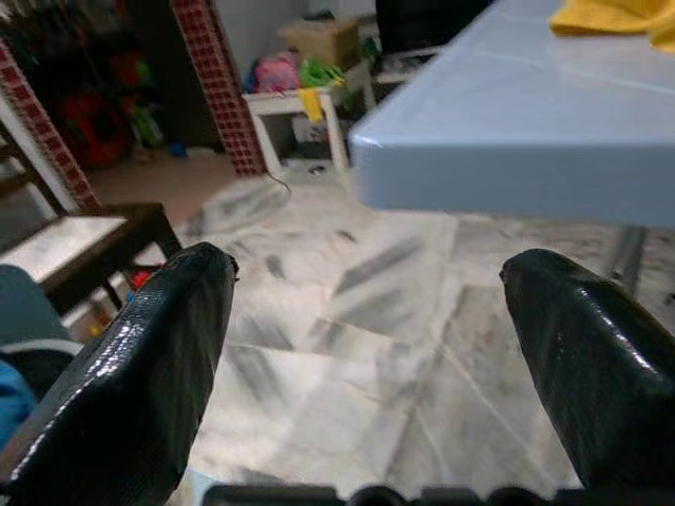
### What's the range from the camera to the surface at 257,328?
~1.238 m.

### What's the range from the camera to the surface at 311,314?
~1.241 m.

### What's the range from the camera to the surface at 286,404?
~1.007 m.

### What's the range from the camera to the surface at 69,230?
~1.113 m.

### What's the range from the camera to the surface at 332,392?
~1.007 m.

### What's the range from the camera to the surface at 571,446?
~0.079 m.

